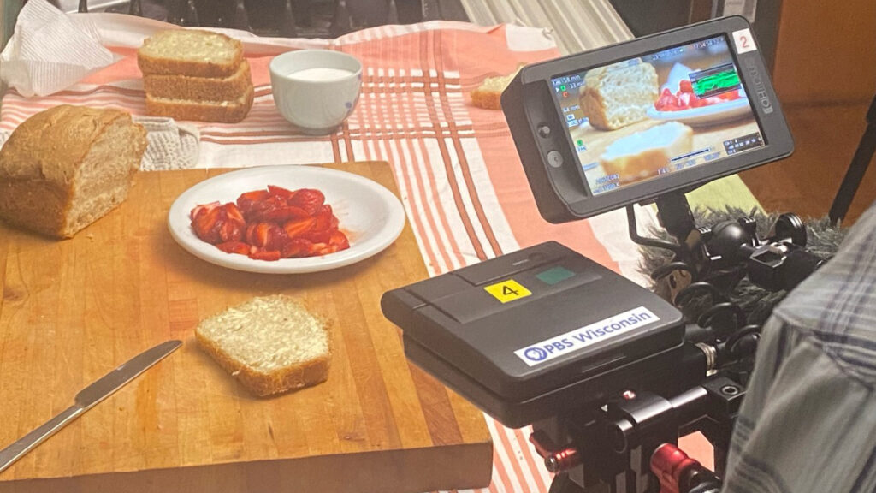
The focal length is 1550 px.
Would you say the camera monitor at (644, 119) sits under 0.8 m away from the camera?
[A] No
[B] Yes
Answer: [A] No
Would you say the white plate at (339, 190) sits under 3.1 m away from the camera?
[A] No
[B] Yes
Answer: [B] Yes
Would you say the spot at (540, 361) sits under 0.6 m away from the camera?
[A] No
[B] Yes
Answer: [A] No
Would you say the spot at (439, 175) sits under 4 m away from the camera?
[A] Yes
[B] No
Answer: [A] Yes
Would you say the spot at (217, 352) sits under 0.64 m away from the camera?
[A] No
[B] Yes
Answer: [A] No
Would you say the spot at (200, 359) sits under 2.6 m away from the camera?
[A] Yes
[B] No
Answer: [A] Yes
